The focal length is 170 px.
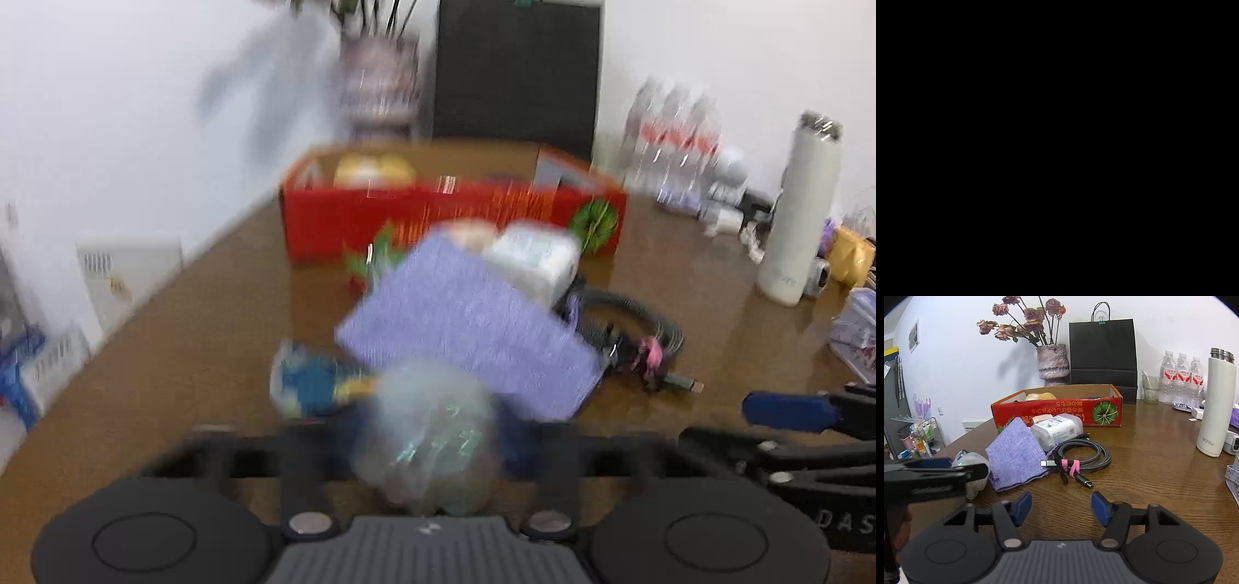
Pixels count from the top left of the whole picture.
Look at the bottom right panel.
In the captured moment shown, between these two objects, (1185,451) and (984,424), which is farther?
(984,424)

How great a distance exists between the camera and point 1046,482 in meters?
0.226

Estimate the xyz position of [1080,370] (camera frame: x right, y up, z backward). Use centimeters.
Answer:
(6.9, 31.6, -55.9)

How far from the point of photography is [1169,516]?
0.231 feet

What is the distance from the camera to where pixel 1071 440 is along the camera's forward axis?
292 mm

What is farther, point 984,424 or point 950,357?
point 950,357

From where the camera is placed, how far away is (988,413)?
100.2cm

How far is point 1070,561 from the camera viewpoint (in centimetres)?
4.6

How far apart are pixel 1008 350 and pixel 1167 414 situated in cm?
81.0

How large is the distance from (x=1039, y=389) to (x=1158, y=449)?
45.6 cm

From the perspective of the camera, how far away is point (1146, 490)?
0.189 meters

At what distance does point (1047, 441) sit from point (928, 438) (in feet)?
5.221

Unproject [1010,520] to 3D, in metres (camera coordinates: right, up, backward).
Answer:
(-0.025, -0.032, -0.073)

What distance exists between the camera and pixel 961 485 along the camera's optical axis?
0.129 m

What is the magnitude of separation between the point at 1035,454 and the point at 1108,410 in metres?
0.190

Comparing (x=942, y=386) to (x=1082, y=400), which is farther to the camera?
(x=942, y=386)

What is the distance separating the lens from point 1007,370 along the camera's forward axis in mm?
790
